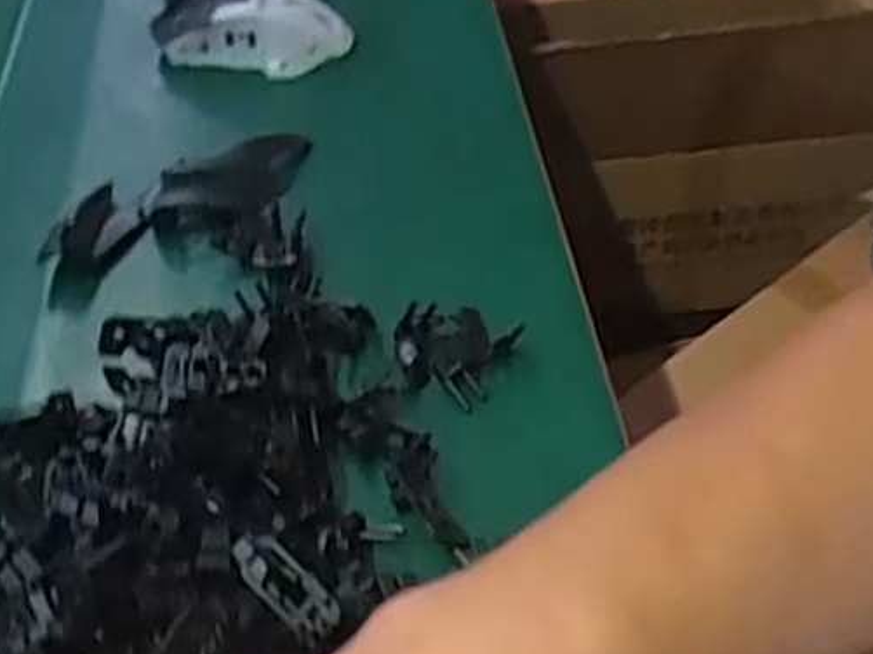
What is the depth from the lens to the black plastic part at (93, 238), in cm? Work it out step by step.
Edges: (138, 202), (51, 308)
Actual size across the line of sight ≈ 6.6 cm
Size in the image = √((138 − 51)² + (308 − 202)²) = 137 px
Focal length ≈ 1120 px
Distance from the camera = focal length × actual size / size in the image = 1120 × 6.6 / 137 = 54.0 cm
